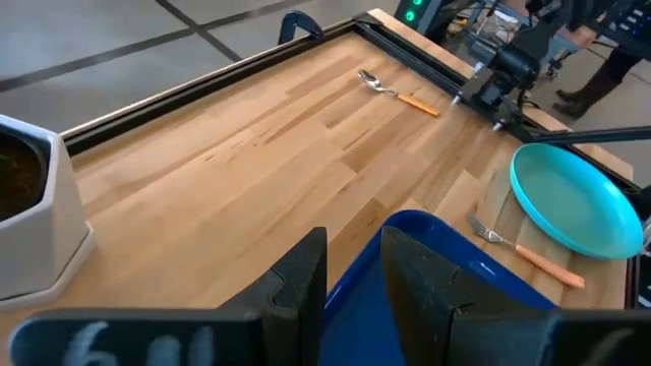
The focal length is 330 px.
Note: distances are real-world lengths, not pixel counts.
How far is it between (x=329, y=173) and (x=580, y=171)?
546mm

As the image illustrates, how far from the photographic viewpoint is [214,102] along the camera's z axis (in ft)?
1.803

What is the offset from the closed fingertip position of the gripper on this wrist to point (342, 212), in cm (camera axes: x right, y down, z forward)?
(1.1, 2.1, 37.7)

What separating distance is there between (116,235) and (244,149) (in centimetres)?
20.7

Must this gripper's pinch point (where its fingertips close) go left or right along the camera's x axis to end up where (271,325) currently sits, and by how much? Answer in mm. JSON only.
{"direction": "left", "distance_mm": 17}

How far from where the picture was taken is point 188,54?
79.41 inches

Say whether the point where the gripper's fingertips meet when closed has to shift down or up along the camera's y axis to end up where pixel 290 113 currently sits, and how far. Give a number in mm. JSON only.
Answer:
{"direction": "up", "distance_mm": 148}

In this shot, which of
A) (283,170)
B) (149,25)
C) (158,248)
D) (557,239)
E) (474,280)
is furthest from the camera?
(149,25)

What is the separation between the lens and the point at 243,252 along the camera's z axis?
41.0 cm

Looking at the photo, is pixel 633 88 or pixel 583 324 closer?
pixel 583 324

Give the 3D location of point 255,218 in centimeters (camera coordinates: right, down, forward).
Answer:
(-9.7, 4.3, 44.3)

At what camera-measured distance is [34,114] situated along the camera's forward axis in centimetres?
148.1

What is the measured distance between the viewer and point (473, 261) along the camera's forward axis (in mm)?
484

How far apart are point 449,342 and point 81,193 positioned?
468 millimetres

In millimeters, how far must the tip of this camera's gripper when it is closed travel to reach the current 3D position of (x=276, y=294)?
50

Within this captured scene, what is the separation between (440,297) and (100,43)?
7.906 feet

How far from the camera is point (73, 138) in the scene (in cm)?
42.8

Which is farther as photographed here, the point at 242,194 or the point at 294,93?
the point at 294,93

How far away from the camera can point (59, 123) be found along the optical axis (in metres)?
1.484

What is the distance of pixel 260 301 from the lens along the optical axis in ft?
0.197

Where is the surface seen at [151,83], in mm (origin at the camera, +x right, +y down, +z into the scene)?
(-963, -555, 1781)

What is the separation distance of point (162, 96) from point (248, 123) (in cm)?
13.6

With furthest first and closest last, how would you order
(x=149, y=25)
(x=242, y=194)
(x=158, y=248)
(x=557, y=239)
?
1. (x=149, y=25)
2. (x=557, y=239)
3. (x=242, y=194)
4. (x=158, y=248)

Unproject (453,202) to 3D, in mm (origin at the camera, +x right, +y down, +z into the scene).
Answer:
(212, 29, 558)

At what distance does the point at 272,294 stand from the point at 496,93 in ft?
2.545

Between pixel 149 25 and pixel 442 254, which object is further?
pixel 149 25

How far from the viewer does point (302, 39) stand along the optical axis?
2.344 feet
